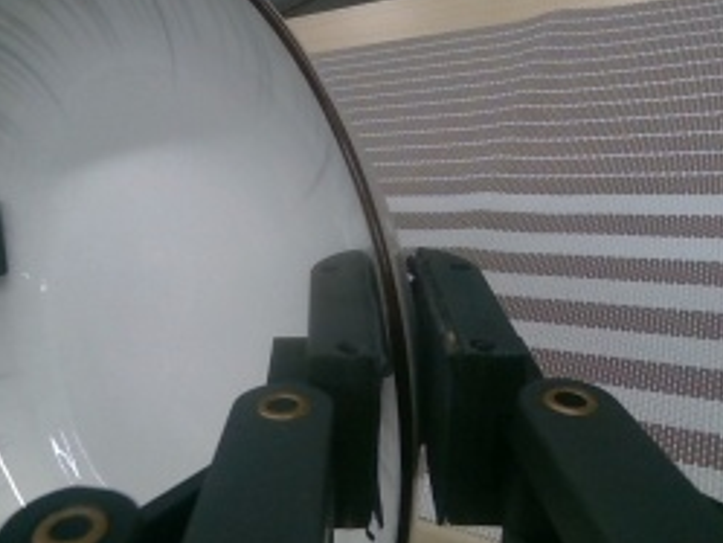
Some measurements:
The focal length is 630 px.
Please verify whether the lens is less than 0.2 m from point (712, 68). Answer: No
Is it point (497, 439) or point (686, 283) that's closer to the camera? Answer: Point (497, 439) is in front.
checking depth order, point (149, 317) or point (242, 50) nearer the camera? Answer: Point (242, 50) is nearer.
How far away does point (468, 146) sit from the point where this was shot? Answer: Close to 0.333 m.
